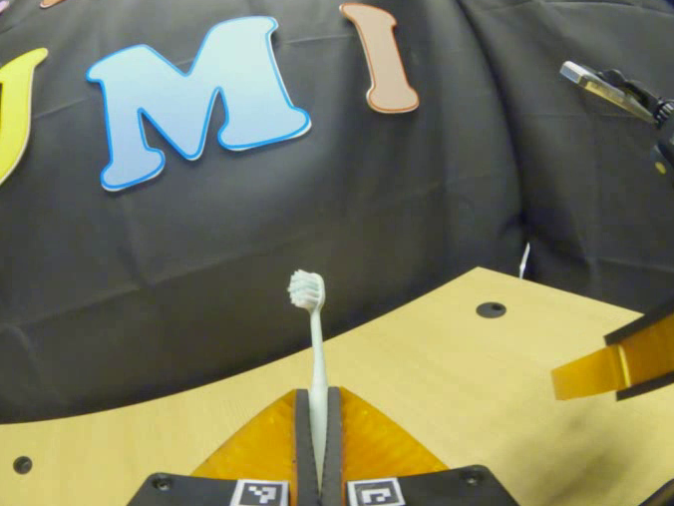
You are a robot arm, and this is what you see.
The depth at point [93, 283] is 0.42 m.
Between point [343, 319] and point [558, 321], the nearer to the camera turns out to be point [558, 321].
Between point [160, 342] and point [401, 143], the nearer to the camera turns out to be point [160, 342].
By my estimate, point [164, 379] is 0.49 m from the camera.
